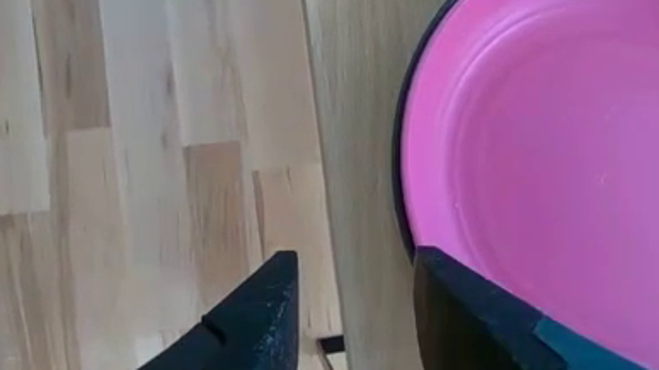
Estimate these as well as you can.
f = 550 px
Which way is the magenta plate seen at (622, 127) from the fingertips, left or right, and how far in centimeters?
right: 12.0 cm
Teleop check — nudging the hand 29 cm forward, would it still be short of the magenta plate seen at (622, 127)? Return a boolean.
false
